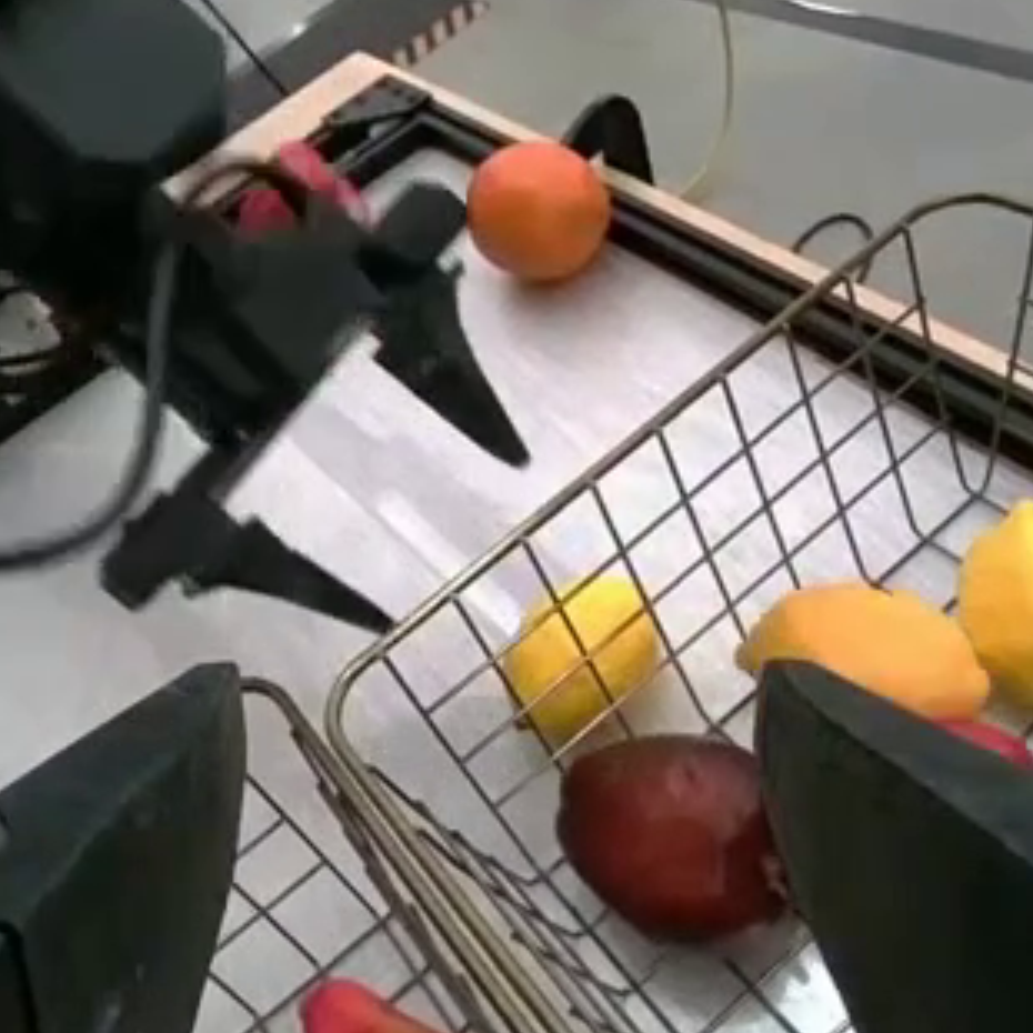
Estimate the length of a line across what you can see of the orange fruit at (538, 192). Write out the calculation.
Actual span ≈ 7.4 cm
Opposite edges: (538, 141), (538, 281)
Apparent span = 281 - 141 = 140 px
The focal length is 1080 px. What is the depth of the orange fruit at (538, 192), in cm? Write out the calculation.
Depth = focal length × actual span / apparent span = 1080 × 7.4 / 140 = 57.1 cm
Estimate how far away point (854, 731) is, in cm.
8.7
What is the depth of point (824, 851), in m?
0.092
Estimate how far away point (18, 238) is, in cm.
34.8
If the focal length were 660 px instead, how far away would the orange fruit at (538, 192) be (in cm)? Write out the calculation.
Depth = focal length × actual span / apparent span = 660 × 7.4 / 140 = 34.9 cm
